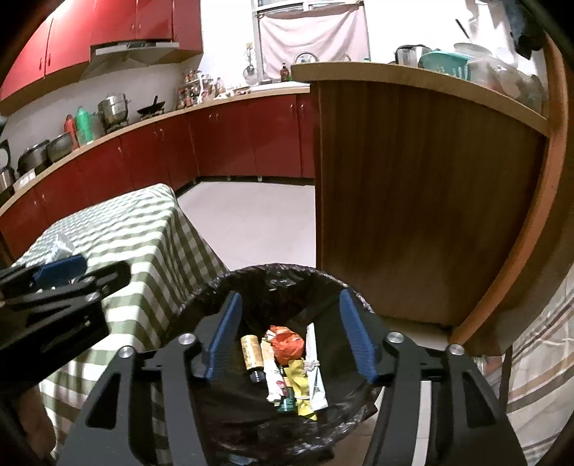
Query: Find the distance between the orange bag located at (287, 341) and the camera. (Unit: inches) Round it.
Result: 10 in
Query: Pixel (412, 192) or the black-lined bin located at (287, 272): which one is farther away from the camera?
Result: Pixel (412, 192)
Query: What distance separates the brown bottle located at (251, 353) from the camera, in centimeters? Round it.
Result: 25 cm
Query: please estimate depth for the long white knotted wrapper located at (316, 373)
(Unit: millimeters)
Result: 227 mm
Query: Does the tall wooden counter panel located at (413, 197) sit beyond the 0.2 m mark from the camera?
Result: Yes
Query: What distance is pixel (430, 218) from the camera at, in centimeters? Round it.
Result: 43 cm
